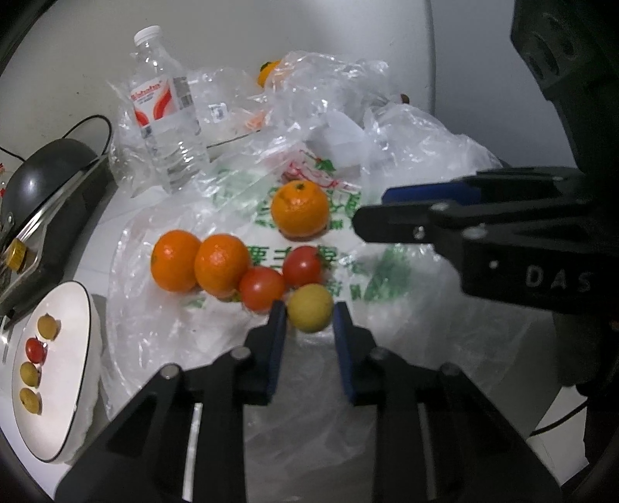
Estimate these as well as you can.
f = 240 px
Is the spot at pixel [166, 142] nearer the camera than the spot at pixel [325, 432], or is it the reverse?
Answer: the spot at pixel [325, 432]
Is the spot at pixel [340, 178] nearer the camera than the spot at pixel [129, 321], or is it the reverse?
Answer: the spot at pixel [129, 321]
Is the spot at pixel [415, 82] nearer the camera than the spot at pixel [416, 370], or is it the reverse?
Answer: the spot at pixel [416, 370]
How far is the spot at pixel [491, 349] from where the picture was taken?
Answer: about 9.3 centimeters
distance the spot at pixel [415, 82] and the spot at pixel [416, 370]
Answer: about 86.0 centimeters
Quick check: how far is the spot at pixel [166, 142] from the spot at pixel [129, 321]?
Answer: about 18.7 centimeters
